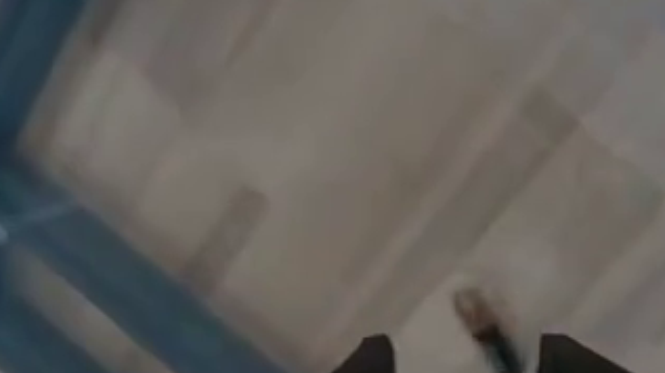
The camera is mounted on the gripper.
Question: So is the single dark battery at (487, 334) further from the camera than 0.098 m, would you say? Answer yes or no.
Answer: Yes.

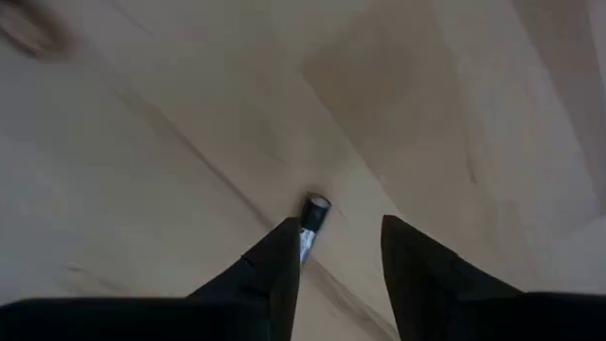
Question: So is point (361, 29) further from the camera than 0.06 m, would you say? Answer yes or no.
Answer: Yes.

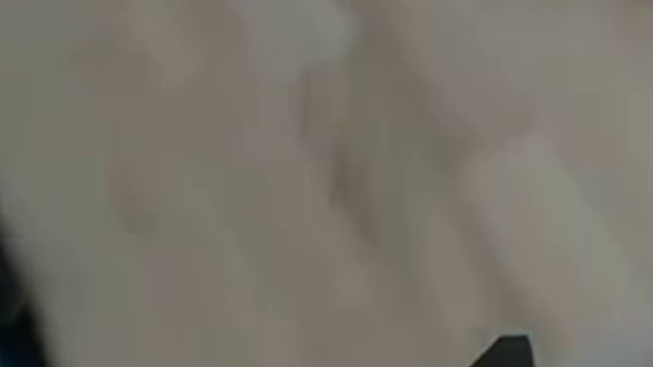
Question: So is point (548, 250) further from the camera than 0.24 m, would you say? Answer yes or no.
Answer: Yes.

